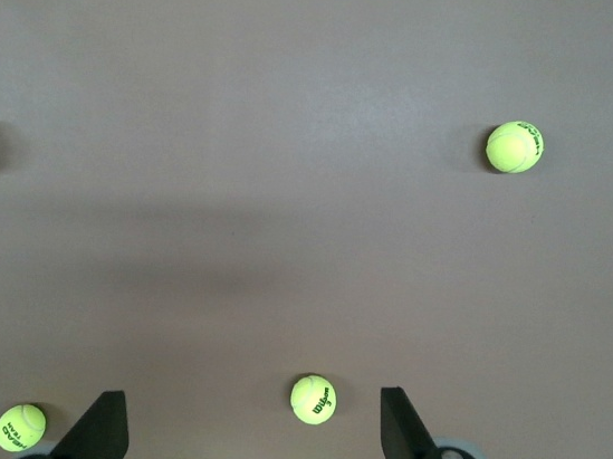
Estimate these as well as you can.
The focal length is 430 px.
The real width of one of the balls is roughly seven centimetres.
